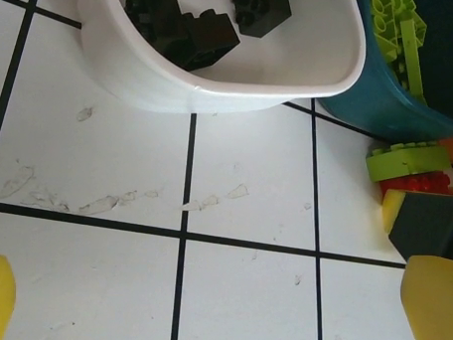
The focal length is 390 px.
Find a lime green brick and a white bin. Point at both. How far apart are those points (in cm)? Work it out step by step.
Lime green brick: pixel (413, 158), depth: about 28.7 cm
White bin: pixel (312, 57), depth: about 25.4 cm
Offset across the image: about 10.8 cm
Depth offset = 28.7 - 25.4 = 3.3 cm
Total distance = sqrt(offset across the image^2 + depth offset^2) = sqrt(10.8^2 + 3.3^2) = 11.3 cm
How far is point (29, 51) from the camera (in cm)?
19.2
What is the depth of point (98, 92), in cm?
20.5
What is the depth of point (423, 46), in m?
0.373
